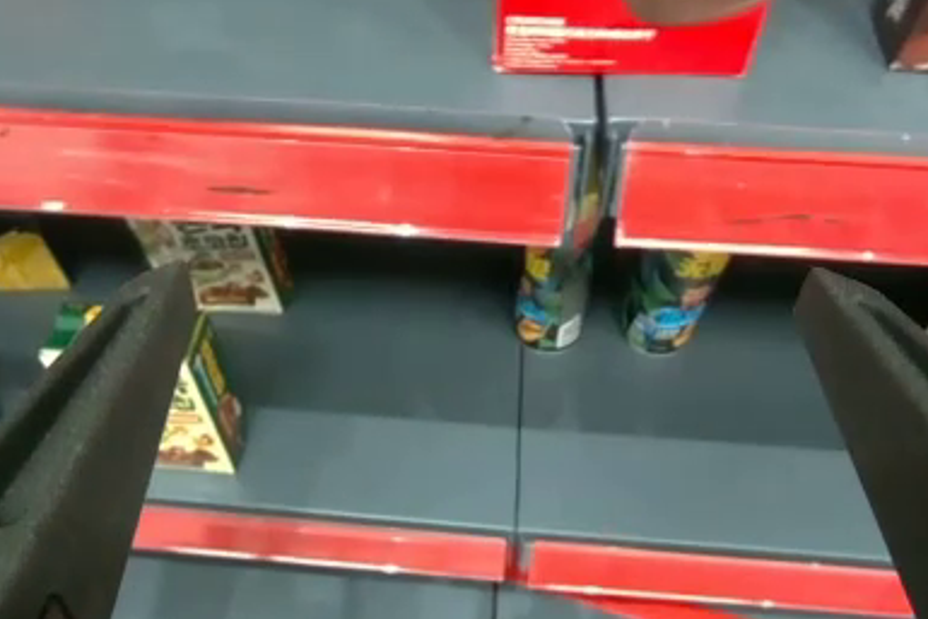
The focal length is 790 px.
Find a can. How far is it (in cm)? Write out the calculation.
Location: (676, 278)
Edges: (633, 278), (702, 312)
Size in pixels = √((702 - 633)² + (312 - 278)²) = 77 px
True size ≈ 6.7 cm
Distance from the camera = focal length · true size / size in pixels = 790 · 6.7 / 77 = 68.7 cm
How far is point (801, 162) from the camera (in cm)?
29.5
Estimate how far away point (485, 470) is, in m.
0.673
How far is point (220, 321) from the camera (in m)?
0.759
